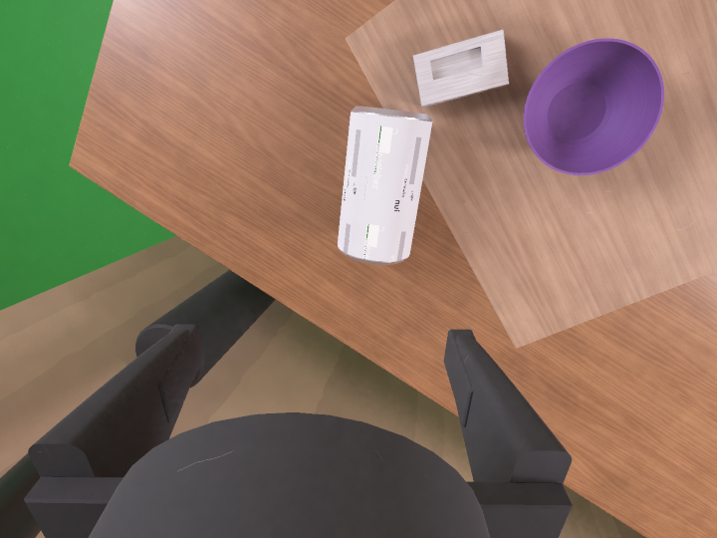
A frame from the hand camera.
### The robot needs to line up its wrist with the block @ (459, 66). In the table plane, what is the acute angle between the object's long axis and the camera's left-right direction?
13 deg.

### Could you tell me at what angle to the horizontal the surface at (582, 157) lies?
51 deg.

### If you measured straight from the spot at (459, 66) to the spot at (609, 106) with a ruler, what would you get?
12.2 centimeters.

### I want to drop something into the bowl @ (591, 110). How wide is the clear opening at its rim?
8.9 centimeters.

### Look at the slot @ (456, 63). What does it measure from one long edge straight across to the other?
1.4 centimeters.

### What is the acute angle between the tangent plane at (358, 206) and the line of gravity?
65 deg.

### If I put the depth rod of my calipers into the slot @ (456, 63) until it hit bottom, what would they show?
0.6 centimeters.

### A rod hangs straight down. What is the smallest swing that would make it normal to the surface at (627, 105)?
48 deg.

